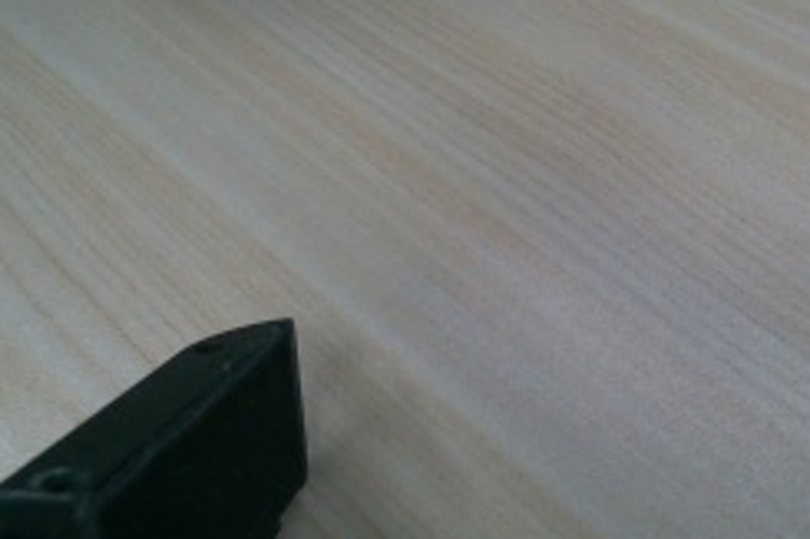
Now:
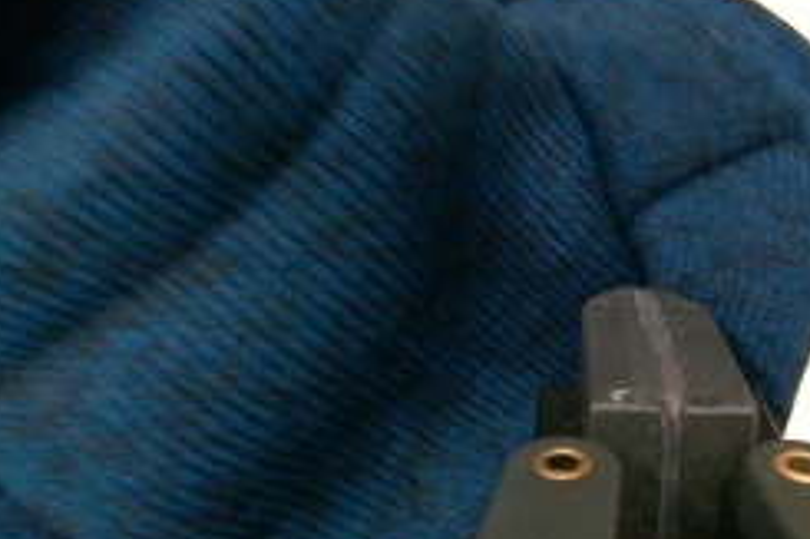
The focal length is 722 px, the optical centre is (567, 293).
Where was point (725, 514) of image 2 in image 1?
on the gripper
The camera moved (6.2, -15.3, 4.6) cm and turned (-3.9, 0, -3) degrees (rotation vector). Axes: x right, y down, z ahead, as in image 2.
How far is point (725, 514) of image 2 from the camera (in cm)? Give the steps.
Match in image 1: it moves with the camera, so can't triangulate
Depth by eye ≈ 7.9 cm
